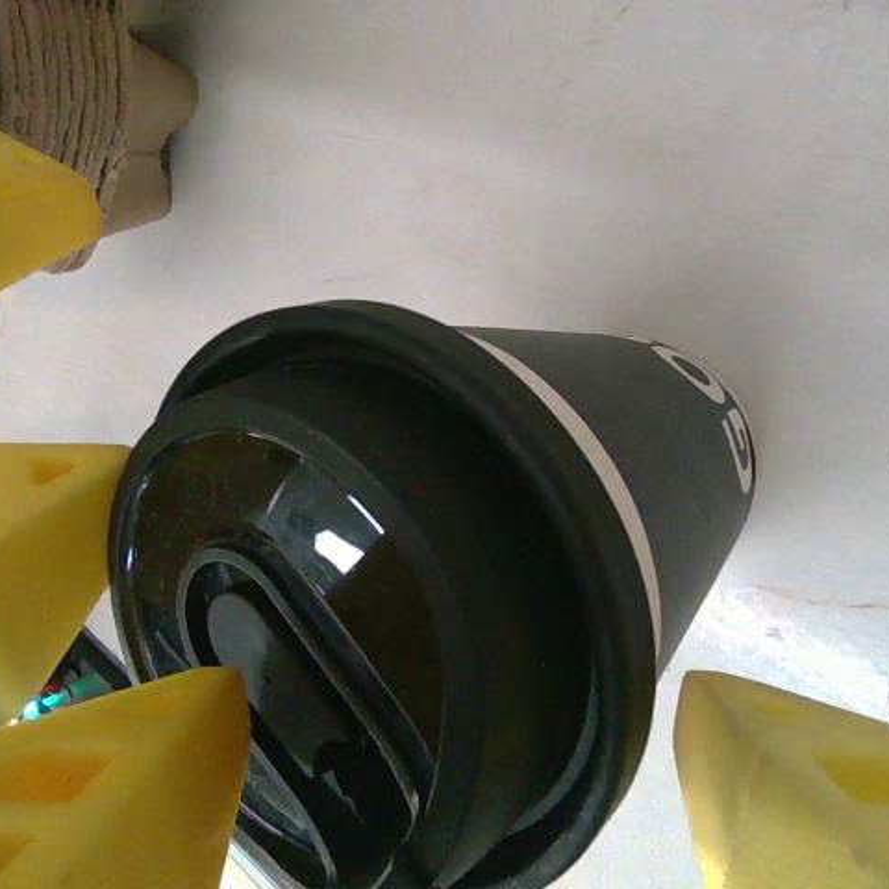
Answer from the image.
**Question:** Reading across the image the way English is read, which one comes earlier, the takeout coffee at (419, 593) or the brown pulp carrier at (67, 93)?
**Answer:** The brown pulp carrier.

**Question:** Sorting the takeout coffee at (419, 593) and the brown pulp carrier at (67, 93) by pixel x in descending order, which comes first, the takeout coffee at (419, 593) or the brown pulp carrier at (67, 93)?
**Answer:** The takeout coffee.

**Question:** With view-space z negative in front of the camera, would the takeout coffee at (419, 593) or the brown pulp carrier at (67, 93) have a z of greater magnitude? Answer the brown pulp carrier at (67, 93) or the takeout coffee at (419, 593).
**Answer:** The brown pulp carrier.

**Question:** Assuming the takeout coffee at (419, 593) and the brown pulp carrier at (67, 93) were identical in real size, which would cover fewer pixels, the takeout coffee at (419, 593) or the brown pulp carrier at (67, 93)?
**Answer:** The brown pulp carrier.

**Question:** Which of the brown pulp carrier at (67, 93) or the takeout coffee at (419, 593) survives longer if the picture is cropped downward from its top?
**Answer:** The takeout coffee.

